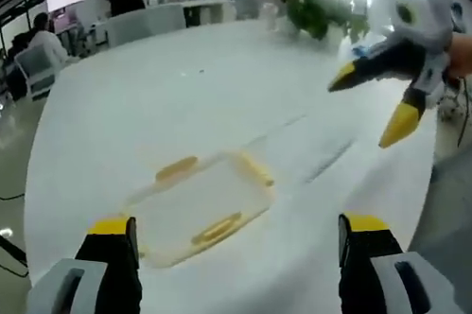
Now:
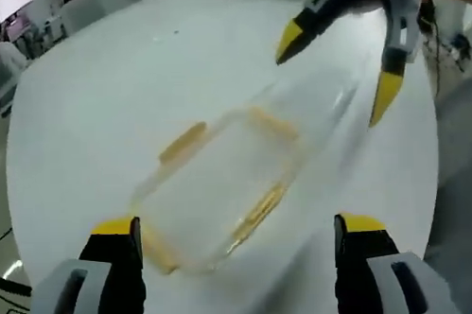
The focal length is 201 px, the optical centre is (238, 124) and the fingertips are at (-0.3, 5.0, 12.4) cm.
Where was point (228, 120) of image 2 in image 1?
[218, 159]
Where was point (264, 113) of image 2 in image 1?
[250, 159]
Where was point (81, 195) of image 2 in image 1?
[89, 190]
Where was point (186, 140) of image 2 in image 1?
[176, 168]
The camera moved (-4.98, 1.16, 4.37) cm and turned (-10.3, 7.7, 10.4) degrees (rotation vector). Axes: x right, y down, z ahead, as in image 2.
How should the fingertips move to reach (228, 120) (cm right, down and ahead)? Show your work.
Match in image 1: (218, 159)
Lens distortion: small
With the camera's turn undone = (218, 159) rotated by (10.3, -7.7, -10.4) degrees = (194, 129)
Disparity in x = 194 - 228 = -34 px
Pixels from centre = 194 - 238 = -44 px
Depth = (focal length · move right - pixels from centre · move ahead) / disparity = (201 · (-4.98) - (-44) · 4.37) / (-34) = (-1000.98 - (-192.28)) / (-34) = -808.7 / (-34) = 23.8 cm
Right of the camera = (x - centre x) · depth / focal length = (228 - 238) · 23.8 / 201 = -1.2 cm
Down from the camera = (y - centre y) · depth / focal length = (120 - 124) · 23.8 / 201 = -0.5 cm
From the fingertips = (right, down, depth) - fingertips = (-1.2, -0.5, 23.8) - (-0.3, 5.0, 12.4) = (-0.9, -5.5, 11.4) cm
Between the fingers? no
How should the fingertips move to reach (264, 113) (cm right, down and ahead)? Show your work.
Match in image 1: (250, 159)
Lens distortion: small
With the camera's turn undone = (250, 159) rotated by (10.3, -7.7, -10.4) degrees = (226, 122)
Disparity in x = 226 - 264 = -38 px
Pixels from centre = 226 - 238 = -12 px
Depth = (focal length · move right - pixels from centre · move ahead) / disparity = (201 · (-4.98) - (-12) · 4.37) / (-38) = (-1000.98 - (-52.44)) / (-38) = -948.54 / (-38) = 25.0 cm
Right of the camera = (x - centre x) · depth / focal length = (264 - 238) · 25.0 / 201 = 3.2 cm
Down from the camera = (y - centre y) · depth / focal length = (113 - 124) · 25.0 / 201 = -1.4 cm
From the fingertips = (right, down, depth) - fingertips = (3.2, -1.4, 25.0) - (-0.3, 5.0, 12.4) = (3.5, -6.4, 12.6) cm
Between the fingers? no
